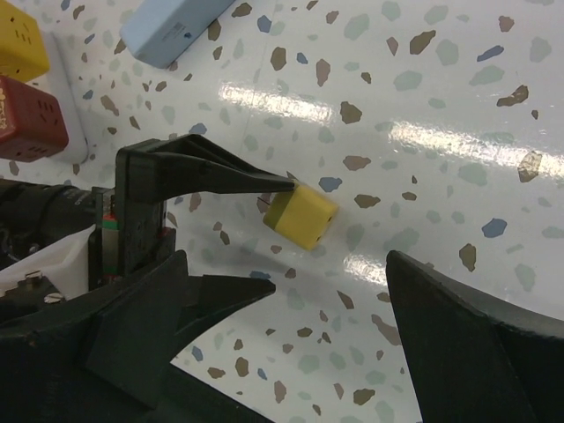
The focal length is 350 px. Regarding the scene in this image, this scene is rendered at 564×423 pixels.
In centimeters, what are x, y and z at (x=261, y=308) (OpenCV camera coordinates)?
(-2.5, 8.2, 30.9)

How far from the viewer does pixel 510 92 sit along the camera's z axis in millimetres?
228

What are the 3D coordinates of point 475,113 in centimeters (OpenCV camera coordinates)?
(12.8, -7.1, 23.6)

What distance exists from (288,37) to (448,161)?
0.161 m

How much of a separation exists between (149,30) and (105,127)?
12.7 cm

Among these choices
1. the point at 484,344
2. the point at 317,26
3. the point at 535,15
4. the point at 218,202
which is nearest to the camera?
the point at 484,344

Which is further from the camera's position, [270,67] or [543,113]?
[270,67]

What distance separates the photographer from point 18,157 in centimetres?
32.6

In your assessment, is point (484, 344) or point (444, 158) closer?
point (484, 344)

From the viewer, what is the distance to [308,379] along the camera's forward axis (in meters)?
0.296

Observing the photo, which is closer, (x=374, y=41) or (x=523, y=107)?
(x=523, y=107)

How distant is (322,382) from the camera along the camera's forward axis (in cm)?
29.2

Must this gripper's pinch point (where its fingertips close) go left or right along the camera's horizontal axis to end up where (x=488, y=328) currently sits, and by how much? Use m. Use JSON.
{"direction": "right", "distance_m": 0.043}

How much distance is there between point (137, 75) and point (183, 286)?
0.916ft

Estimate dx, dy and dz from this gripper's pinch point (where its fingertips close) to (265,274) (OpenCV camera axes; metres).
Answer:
(-0.019, 0.033, 0.155)

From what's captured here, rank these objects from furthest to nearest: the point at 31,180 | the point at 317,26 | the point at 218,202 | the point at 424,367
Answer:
the point at 31,180 → the point at 218,202 → the point at 317,26 → the point at 424,367

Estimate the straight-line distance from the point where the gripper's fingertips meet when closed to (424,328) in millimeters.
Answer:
63

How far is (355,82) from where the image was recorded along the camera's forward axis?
0.265m

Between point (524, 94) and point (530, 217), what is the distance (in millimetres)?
81

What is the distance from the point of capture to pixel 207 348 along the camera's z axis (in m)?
0.333

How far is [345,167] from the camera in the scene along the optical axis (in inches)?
10.72

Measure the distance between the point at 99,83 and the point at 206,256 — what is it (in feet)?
0.716

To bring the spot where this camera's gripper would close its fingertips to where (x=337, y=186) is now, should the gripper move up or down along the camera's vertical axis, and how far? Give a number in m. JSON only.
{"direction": "up", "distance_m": 0.042}

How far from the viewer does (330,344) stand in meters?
0.287

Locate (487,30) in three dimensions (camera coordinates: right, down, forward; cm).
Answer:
(13.4, -12.5, 23.0)

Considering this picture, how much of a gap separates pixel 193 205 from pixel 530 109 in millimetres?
276

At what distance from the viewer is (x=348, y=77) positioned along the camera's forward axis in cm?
26.6
